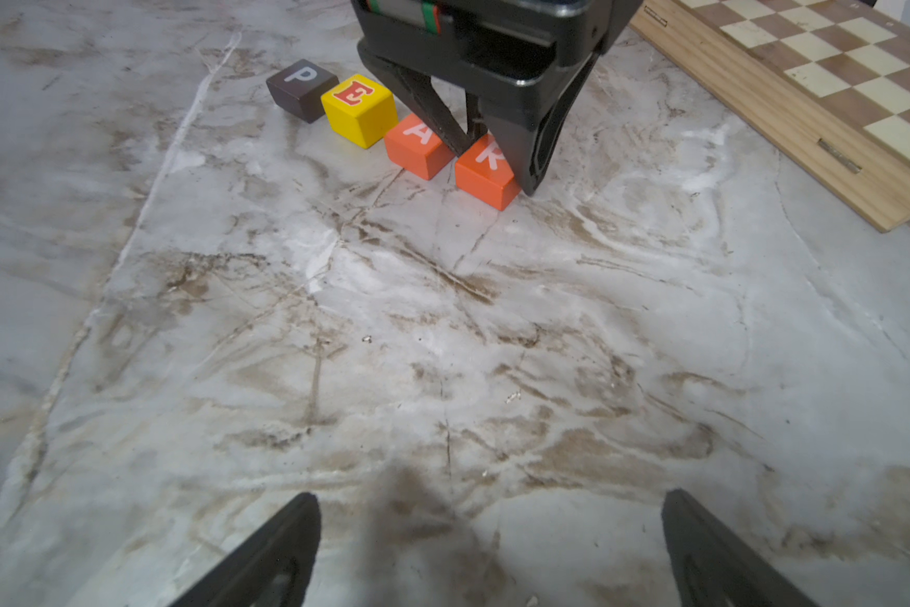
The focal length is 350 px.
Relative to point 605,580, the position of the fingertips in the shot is higher.
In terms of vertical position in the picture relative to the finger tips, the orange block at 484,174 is further up.
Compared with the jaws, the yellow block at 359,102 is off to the left.
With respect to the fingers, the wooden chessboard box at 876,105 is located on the right.
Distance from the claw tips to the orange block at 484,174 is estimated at 13.9 cm.
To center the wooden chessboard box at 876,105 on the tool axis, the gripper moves 20.1 cm to the right and 9.6 cm up.
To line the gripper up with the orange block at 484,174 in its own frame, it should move 0.5 cm to the left and 6.6 cm up.
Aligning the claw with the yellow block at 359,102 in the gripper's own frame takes 7.5 cm to the left and 9.7 cm up.
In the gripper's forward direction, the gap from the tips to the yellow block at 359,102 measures 15.7 cm.
